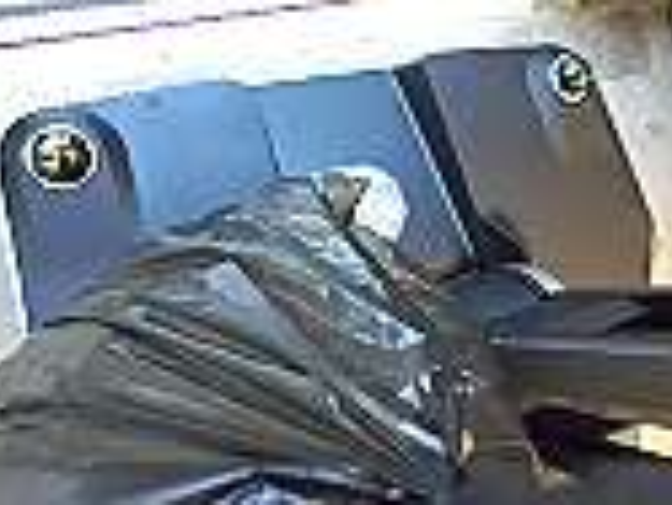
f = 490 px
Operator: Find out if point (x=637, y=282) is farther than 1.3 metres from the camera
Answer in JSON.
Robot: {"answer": false}
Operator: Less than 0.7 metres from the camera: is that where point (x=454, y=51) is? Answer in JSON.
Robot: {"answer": true}
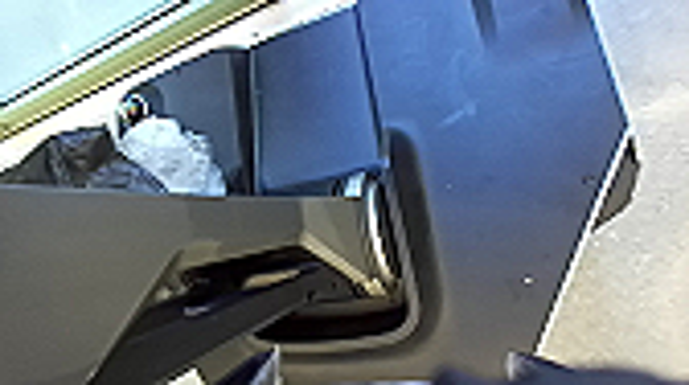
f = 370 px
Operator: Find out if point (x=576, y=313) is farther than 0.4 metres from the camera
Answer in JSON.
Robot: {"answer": true}
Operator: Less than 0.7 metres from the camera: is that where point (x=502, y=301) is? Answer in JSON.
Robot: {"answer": true}
